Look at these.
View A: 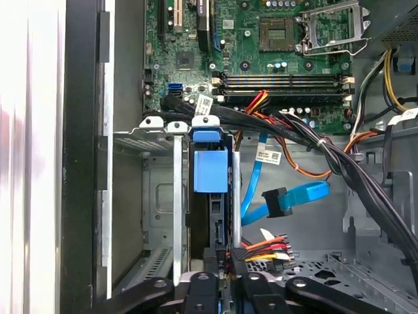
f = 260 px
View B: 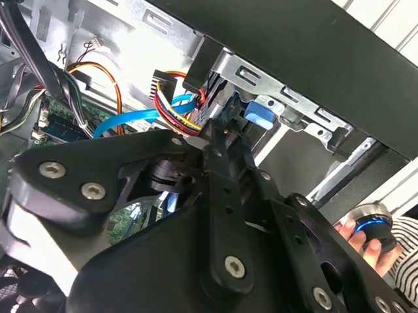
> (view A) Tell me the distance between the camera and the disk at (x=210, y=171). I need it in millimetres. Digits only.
161
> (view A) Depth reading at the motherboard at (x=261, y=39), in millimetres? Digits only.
305
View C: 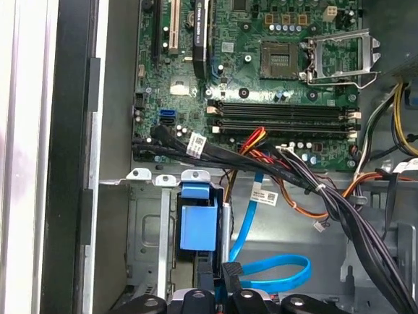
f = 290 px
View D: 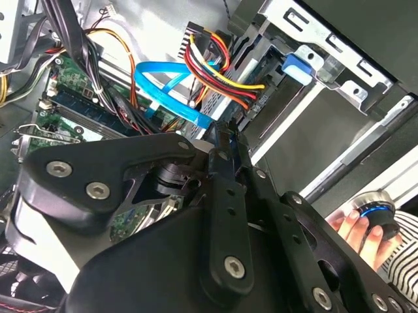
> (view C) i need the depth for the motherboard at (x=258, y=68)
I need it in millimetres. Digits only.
320
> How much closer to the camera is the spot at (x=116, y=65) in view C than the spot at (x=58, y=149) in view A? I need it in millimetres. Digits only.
81
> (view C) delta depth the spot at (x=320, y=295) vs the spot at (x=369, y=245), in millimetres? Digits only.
109
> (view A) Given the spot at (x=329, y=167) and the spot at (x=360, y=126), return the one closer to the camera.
spot at (x=329, y=167)
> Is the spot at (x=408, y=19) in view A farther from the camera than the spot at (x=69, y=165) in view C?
Yes
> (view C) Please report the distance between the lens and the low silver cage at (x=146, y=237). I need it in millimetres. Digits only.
319
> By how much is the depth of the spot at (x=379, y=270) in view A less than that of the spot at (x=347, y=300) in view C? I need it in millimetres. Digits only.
54
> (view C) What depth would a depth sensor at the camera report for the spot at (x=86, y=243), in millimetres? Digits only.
158
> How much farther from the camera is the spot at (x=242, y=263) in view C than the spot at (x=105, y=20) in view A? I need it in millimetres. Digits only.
166
